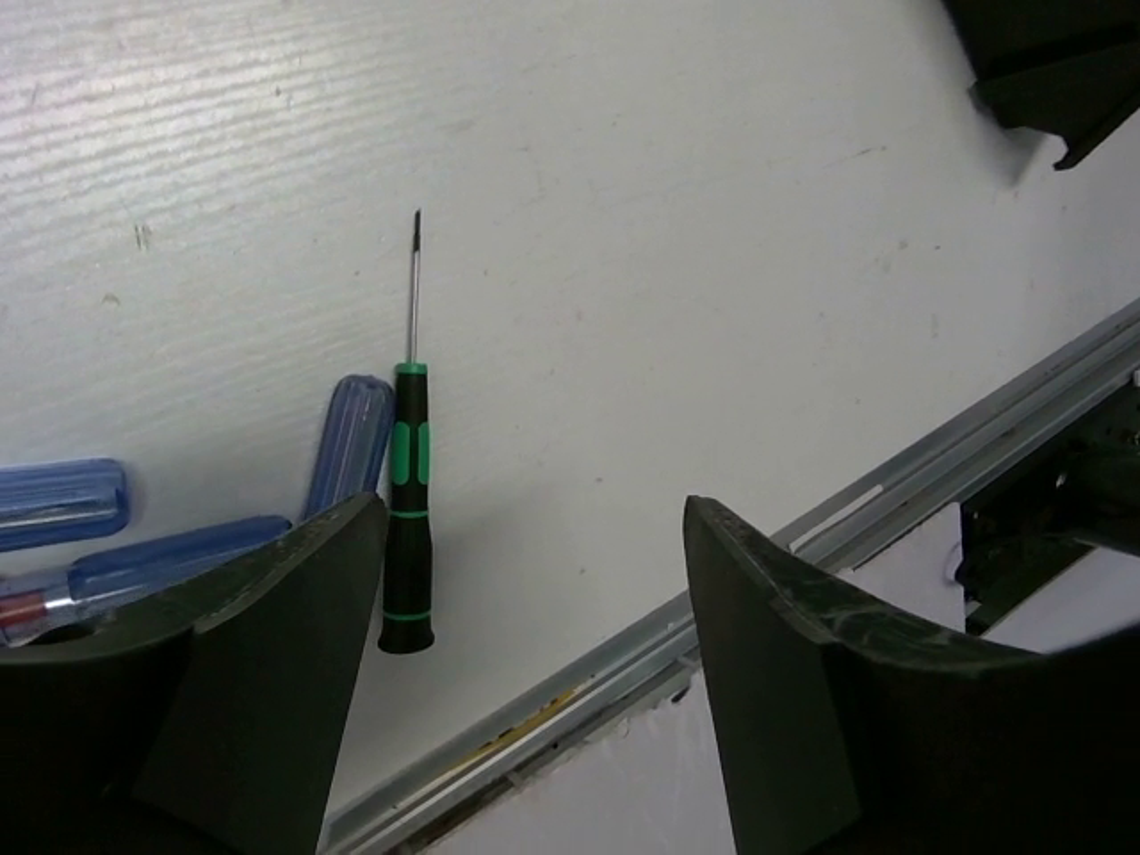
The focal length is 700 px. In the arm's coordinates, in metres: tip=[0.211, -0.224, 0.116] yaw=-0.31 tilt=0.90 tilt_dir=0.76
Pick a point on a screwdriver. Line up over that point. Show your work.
Screwdriver: pixel (405, 627)
Going straight down, the gripper lands at: (395, 452)
Gap right in the image ≈ 0.001 m
Gap up in the image ≈ -0.059 m
Image right, in the arm's axes = (cos(yaw), sin(yaw)) = (cos(-0.31), sin(-0.31)) = (0.952, -0.305)
Image up, in the arm's axes = (-sin(yaw), cos(yaw)) = (0.305, 0.952)
Move = gap right × image right + gap up × image up = 0.001 × (0.952, -0.305) + (-0.059) × (0.305, 0.952) = (-0.017, -0.056) m
Target = tip + move = (0.211, -0.224) + (-0.017, -0.056) = (0.194, -0.280) m
Distance to move = √((-0.017)² + (-0.056)²) = 0.059 m
Lined up before moving (within 0.02 m)? 0.059 ≥ 0.02, so no
